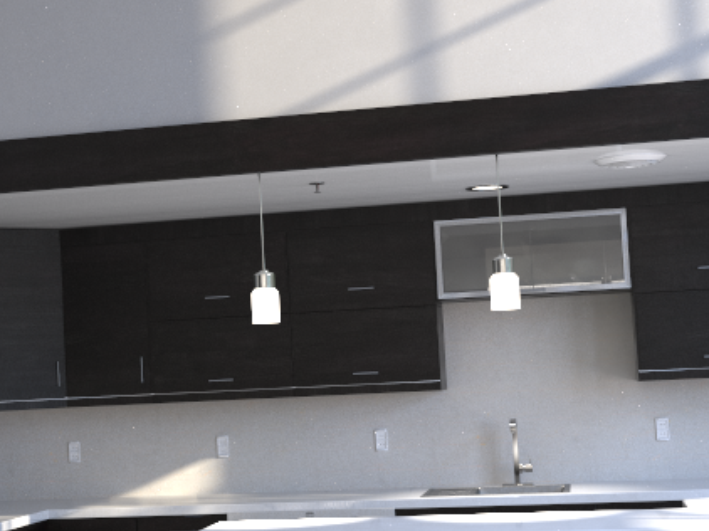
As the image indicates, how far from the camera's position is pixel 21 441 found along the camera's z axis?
308 inches

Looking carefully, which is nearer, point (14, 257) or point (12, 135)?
point (12, 135)

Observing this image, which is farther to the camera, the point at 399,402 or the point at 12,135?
the point at 399,402

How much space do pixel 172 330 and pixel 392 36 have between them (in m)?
2.60

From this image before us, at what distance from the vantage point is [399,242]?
7.26m

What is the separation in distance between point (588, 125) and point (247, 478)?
323cm

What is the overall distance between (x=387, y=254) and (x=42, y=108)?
2.28 m

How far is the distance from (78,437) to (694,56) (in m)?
4.04

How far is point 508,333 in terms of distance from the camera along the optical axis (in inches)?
295

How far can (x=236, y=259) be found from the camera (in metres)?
7.37

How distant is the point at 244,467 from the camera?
7638mm

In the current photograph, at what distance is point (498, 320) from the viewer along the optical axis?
7500 mm

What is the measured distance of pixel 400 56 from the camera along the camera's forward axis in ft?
17.4

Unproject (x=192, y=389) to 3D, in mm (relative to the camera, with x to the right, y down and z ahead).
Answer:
(-807, 614, 7364)

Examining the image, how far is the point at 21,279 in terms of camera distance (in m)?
7.37

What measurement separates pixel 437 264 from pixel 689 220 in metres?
1.19

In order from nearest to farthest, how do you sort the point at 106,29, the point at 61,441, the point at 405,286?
the point at 106,29
the point at 405,286
the point at 61,441

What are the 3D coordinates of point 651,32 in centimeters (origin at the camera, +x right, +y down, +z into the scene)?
(101, -79, 517)

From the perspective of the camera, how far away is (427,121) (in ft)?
17.2

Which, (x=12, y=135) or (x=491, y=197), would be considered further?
(x=491, y=197)

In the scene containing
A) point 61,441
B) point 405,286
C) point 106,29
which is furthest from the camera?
point 61,441

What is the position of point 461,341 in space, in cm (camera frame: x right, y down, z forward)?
(53, 38, 752)

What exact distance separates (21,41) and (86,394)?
8.02ft
